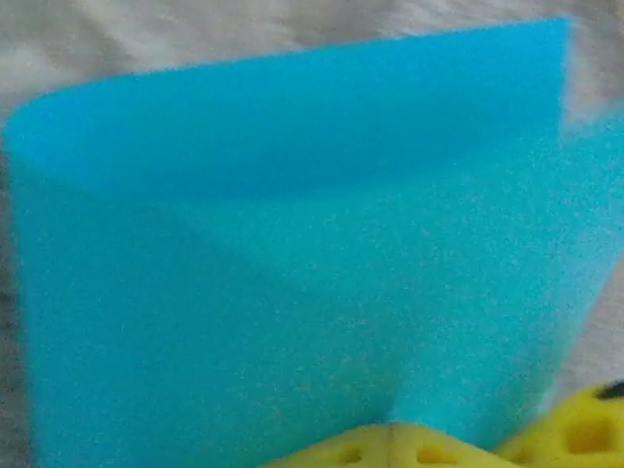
Query: Now determine: the spot at (50, 79) or the spot at (340, 414), which is farther from the camera?
Result: the spot at (340, 414)
Query: what is distance between the spot at (340, 414) and the spot at (399, 101)
Report lengths in inches.
Result: 1.8 in
Query: Tell me the distance between the spot at (77, 317) and the spot at (50, 79). Report lengths in inches.
Result: 1.0 in
Query: What's the depth of the spot at (548, 452) in this frame in inches?
Result: 4.7 in
Query: Is the spot at (399, 101) more distant from the camera than 7.5 in? (Y/N)
Result: N
Query: What is the distance between the camera and the spot at (77, 317) in inches?
Result: 2.7 in
Query: The spot at (254, 400) is how far from the camera in inches?
Result: 3.2 in
Query: I'd like the distance from the camera to the spot at (233, 205). Report lengths in inches.
Result: 2.9 in
